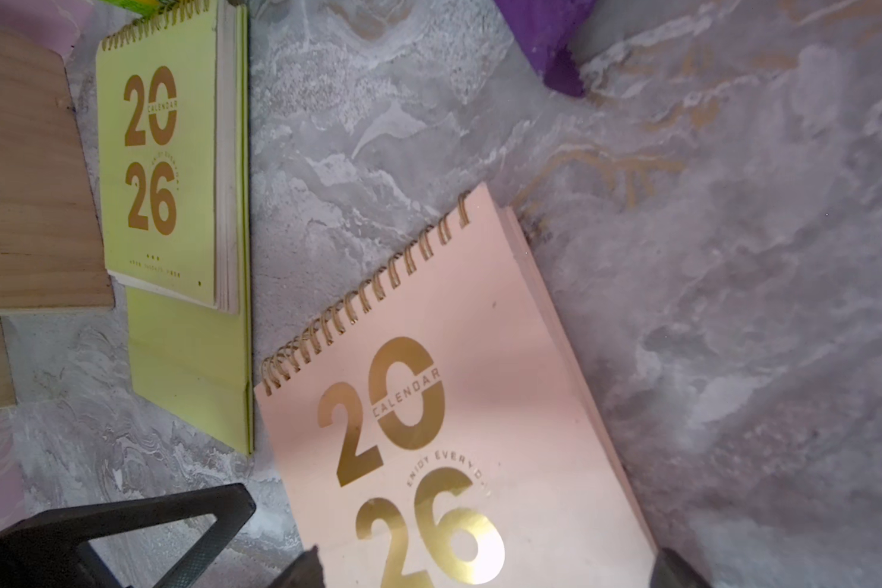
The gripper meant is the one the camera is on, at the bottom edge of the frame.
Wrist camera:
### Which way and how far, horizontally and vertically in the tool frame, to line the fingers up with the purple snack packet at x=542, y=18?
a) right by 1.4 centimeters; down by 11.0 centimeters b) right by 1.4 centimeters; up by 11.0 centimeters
b) right by 1.4 centimeters; up by 11.0 centimeters

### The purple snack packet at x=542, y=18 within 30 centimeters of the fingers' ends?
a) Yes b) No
a) Yes

